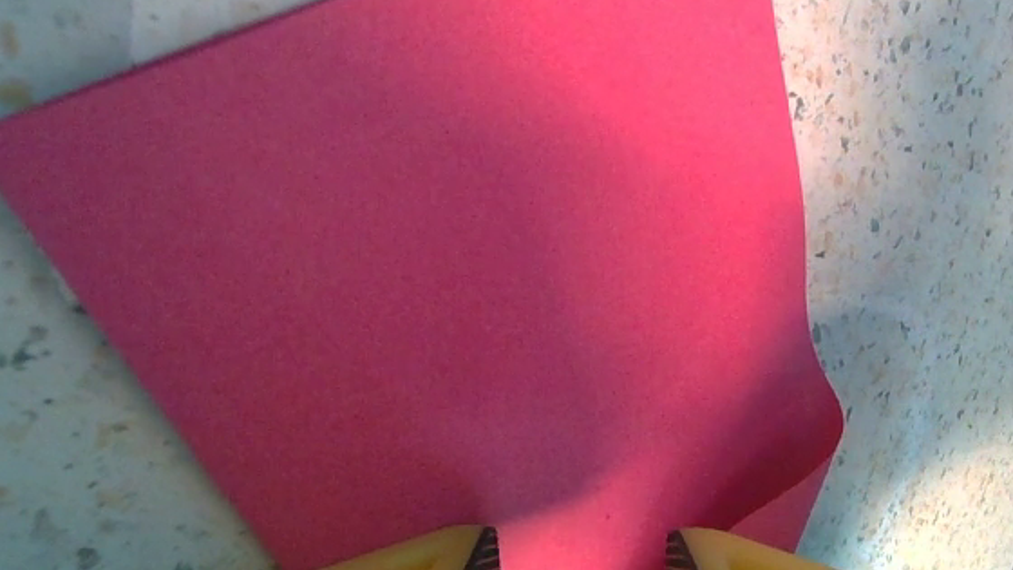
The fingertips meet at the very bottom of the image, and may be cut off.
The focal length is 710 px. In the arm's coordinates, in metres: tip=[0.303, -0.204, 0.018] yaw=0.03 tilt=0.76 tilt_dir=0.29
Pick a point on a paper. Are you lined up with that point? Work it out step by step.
Paper: at (463, 214)
Where the gripper would land if lowered vertically: (541, 531)
Gap right in the picture ~ -0.011 m
Gap up in the picture ~ 0.046 m
Picture right, in the arm's axes = (cos(yaw), sin(yaw)) = (cos(0.03), sin(0.03)) = (1.000, 0.030)
Picture up, in the arm's axes = (-sin(yaw), cos(yaw)) = (-0.030, 1.000)
Move = gap right * picture right + gap up * picture up = -0.011 * (1.000, 0.030) + 0.046 * (-0.030, 1.000) = (-0.012, 0.046) m
Target = tip + move = (0.303, -0.204) + (-0.012, 0.046) = (0.291, -0.158) m
Length of the move = sqrt((-0.012)**2 + 0.046**2) = 0.048 m
Lined up (within 0.02 m)? 0.048 >= 0.02, so no
